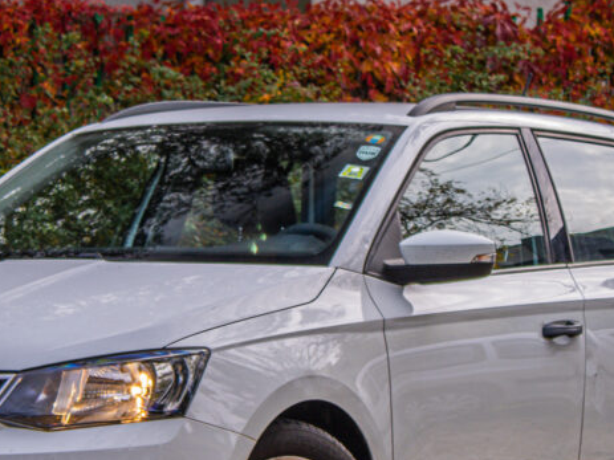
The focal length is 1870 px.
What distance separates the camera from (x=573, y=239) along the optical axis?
22.7 ft

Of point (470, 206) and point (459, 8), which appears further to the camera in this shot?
point (459, 8)

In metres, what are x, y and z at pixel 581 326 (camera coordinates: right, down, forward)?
(0.97, 0.34, 6.68)

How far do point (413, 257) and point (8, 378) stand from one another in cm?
147

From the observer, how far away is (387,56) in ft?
40.1

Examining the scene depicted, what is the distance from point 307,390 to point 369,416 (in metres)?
0.31

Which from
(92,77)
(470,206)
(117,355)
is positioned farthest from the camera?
(92,77)

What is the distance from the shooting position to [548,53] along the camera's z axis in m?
12.8

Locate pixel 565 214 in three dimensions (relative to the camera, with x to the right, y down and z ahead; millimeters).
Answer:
(950, -58, 6933)

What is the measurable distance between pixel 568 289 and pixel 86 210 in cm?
173

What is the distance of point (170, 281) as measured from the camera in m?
5.66

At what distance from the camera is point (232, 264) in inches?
231

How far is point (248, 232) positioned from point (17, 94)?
16.7 feet

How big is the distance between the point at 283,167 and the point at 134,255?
619 millimetres

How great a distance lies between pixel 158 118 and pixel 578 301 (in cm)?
168

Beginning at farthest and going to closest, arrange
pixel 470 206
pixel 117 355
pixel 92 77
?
1. pixel 92 77
2. pixel 470 206
3. pixel 117 355

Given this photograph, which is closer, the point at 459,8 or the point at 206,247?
the point at 206,247

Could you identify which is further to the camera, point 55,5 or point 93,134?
point 55,5

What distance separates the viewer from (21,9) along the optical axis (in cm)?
1160

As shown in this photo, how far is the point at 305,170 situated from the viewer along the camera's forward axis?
6.32m

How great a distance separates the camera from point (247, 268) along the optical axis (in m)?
5.80

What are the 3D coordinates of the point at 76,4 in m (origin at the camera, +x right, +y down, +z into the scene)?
(-1.46, -1.42, 11.87)

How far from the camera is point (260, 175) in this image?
634cm
